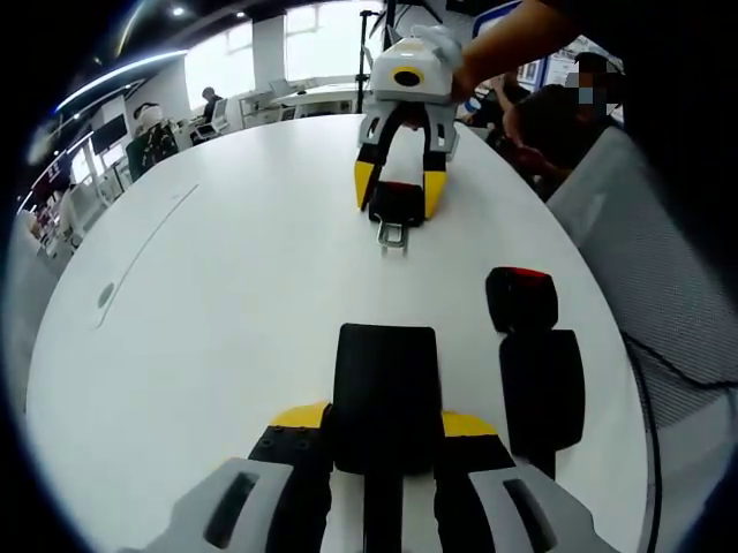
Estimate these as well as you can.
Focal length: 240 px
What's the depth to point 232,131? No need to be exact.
291cm from the camera.

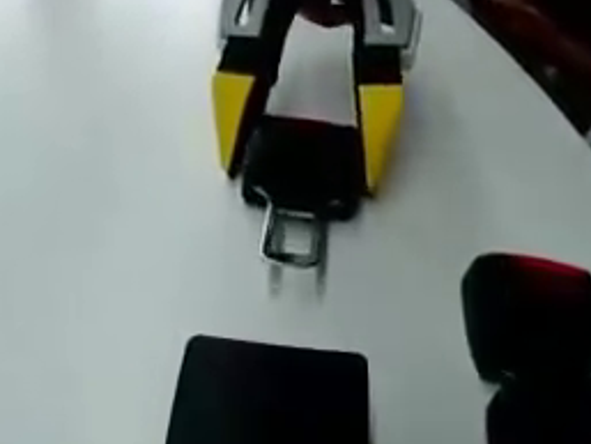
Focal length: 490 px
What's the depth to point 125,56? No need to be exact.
33cm from the camera.

